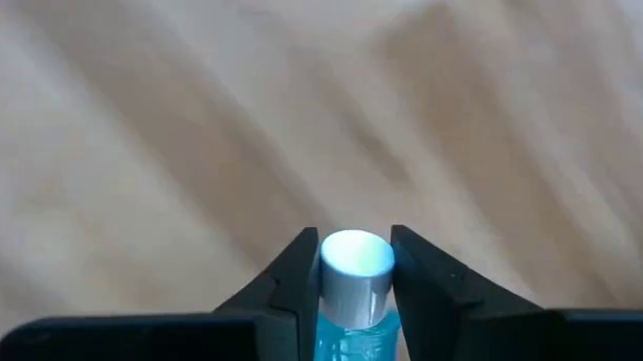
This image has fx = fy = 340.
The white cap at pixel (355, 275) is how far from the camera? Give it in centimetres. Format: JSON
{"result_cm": 8.6}
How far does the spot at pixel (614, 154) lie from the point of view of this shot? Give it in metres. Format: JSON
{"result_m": 0.130}
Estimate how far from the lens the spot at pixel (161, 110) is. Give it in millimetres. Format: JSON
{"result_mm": 131}
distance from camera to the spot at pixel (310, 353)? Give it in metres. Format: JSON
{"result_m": 0.078}
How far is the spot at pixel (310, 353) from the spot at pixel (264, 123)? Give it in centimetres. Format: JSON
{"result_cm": 8.4}
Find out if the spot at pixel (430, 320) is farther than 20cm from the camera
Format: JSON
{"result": false}
